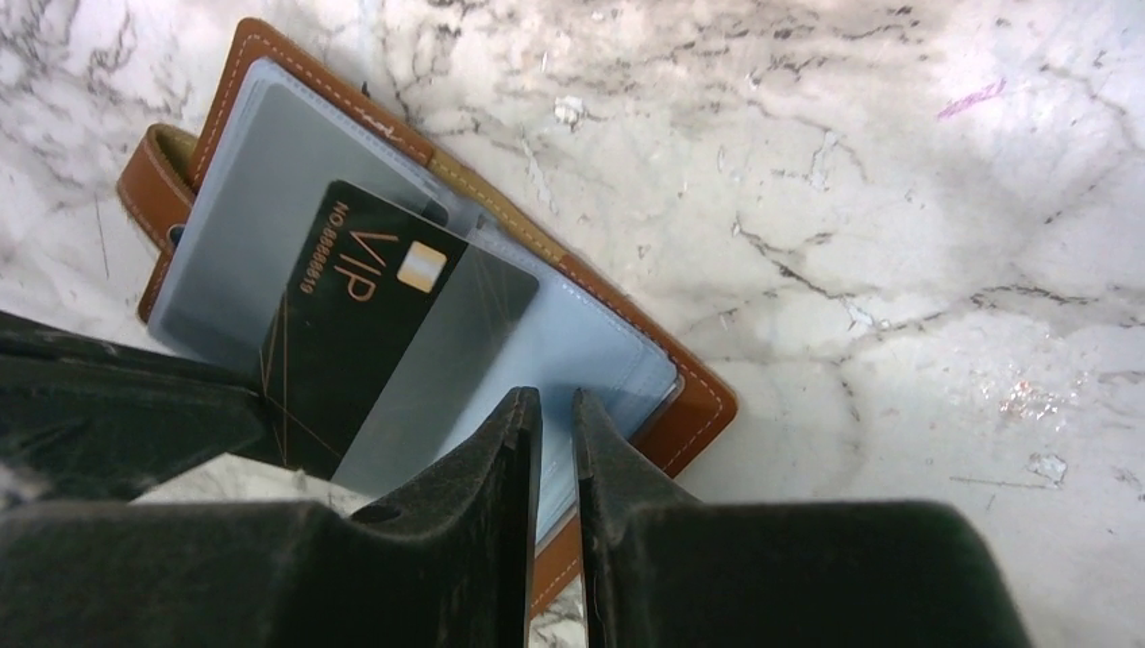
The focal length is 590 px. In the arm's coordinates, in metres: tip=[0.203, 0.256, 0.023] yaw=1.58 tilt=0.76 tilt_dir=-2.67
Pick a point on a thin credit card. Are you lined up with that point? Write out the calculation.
Thin credit card: pixel (403, 307)
Spot straight below the gripper: (572, 389)
Error right in the picture ≈ -0.035 m
Error up in the picture ≈ 0.025 m
Picture right, in the arm's axes = (cos(yaw), sin(yaw)) = (cos(1.58), sin(1.58)) = (-0.009, 1.000)
Picture up, in the arm's axes = (-sin(yaw), cos(yaw)) = (-1.000, -0.009)
Move = error right × picture right + error up × picture up = -0.035 × (-0.009, 1.000) + 0.025 × (-1.000, -0.009) = (-0.025, -0.035) m
Goal = tip + move = (0.203, 0.256) + (-0.025, -0.035) = (0.178, 0.221) m
Length of the move = √((-0.025)² + (-0.035)²) = 0.043 m
Lined up (within 0.02 m)? 0.043 ≥ 0.02, so no
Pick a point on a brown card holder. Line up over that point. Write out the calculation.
Brown card holder: pixel (161, 181)
Spot straight below the gripper: (572, 389)
Error right in the picture ≈ -0.111 m
Error up in the picture ≈ 0.057 m
Picture right, in the arm's axes = (cos(yaw), sin(yaw)) = (cos(1.58), sin(1.58)) = (-0.009, 1.000)
Picture up, in the arm's axes = (-sin(yaw), cos(yaw)) = (-1.000, -0.009)
Move = error right × picture right + error up × picture up = -0.111 × (-0.009, 1.000) + 0.057 × (-1.000, -0.009) = (-0.056, -0.112) m
Goal = tip + move = (0.203, 0.256) + (-0.056, -0.112) = (0.147, 0.144) m
Length of the move = √((-0.056)² + (-0.112)²) = 0.125 m
Lined up before the move (within 0.02 m)? 0.125 ≥ 0.02, so no
